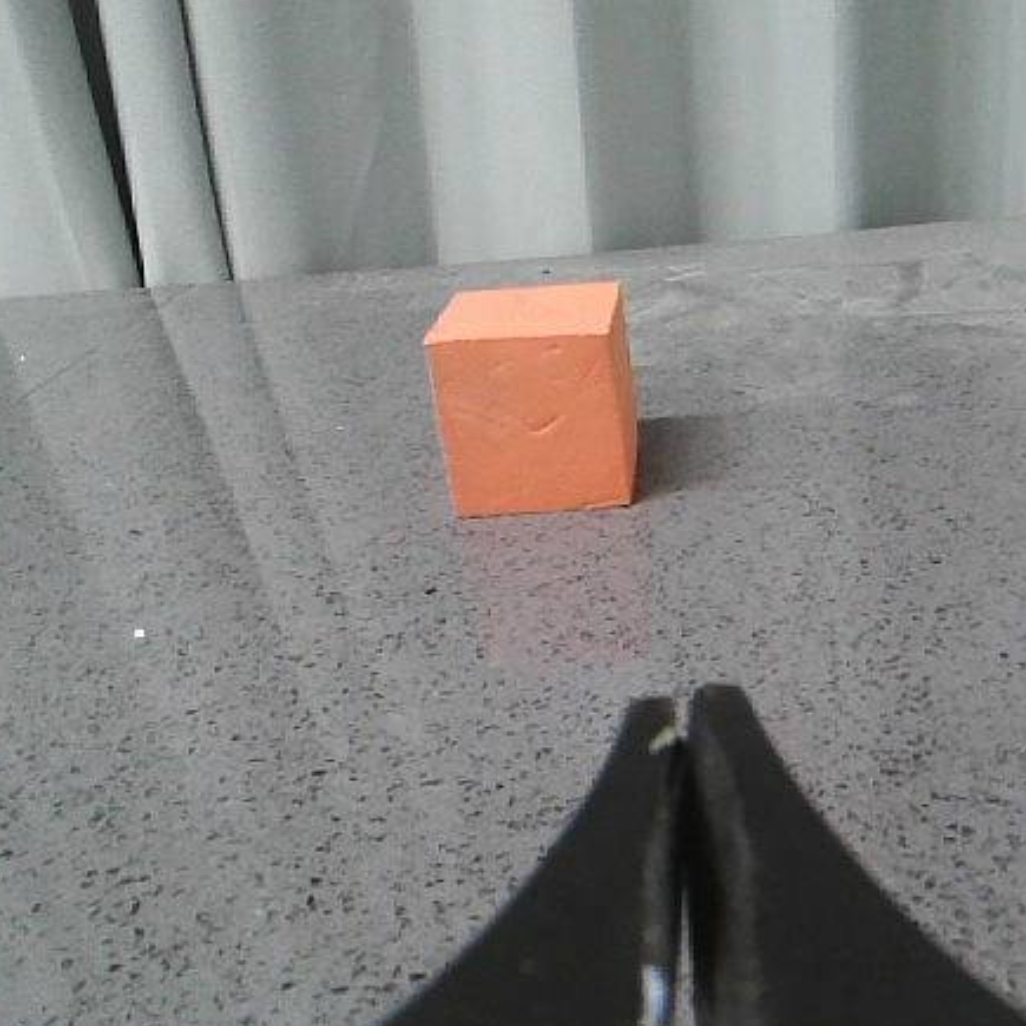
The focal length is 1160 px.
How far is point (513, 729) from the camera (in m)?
0.280
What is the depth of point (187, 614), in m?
0.346
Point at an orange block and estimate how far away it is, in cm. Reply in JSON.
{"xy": [534, 390], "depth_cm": 37.0}
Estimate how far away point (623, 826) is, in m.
0.086
